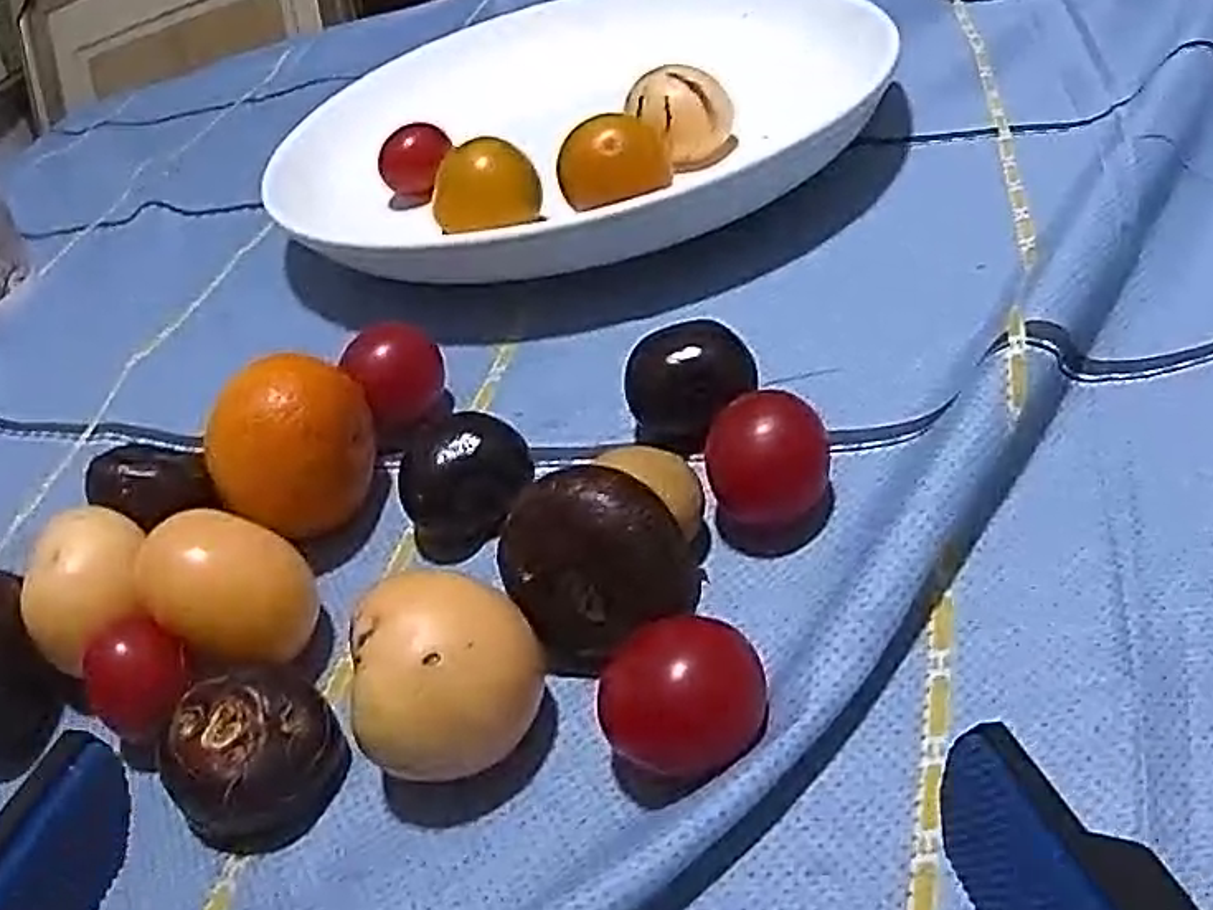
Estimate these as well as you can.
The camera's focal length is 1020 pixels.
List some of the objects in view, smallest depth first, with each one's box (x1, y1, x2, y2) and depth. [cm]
red tomato: [596, 616, 767, 784]; 17.1 cm
yellow round fruit: [348, 570, 545, 781]; 17.9 cm
red tomato: [83, 614, 191, 740]; 21.0 cm
red tomato: [705, 390, 830, 528]; 21.3 cm
yellow round fruit: [135, 510, 320, 664]; 21.5 cm
yellow round fruit: [596, 446, 705, 542]; 22.0 cm
yellow round fruit: [20, 507, 145, 679]; 22.7 cm
red tomato: [340, 322, 446, 431]; 27.6 cm
orange cherry tomato: [556, 112, 673, 211]; 30.9 cm
yellow round fruit: [432, 137, 541, 233]; 32.4 cm
yellow round fruit: [624, 64, 736, 172]; 34.1 cm
red tomato: [378, 122, 454, 200]; 38.3 cm

